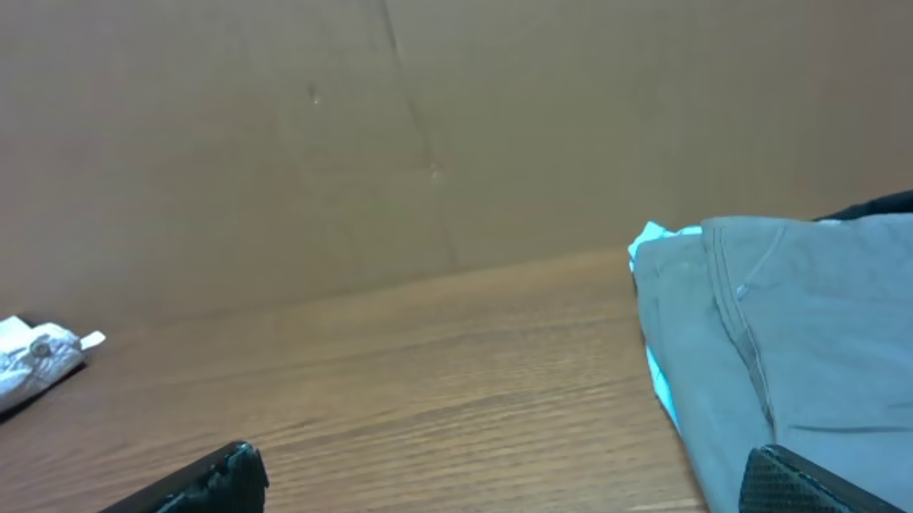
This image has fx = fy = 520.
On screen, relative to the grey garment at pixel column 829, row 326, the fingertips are lower.
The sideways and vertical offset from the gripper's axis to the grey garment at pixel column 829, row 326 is 8 in to the right and 3 in down.
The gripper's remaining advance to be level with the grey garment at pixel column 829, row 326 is 8 in.
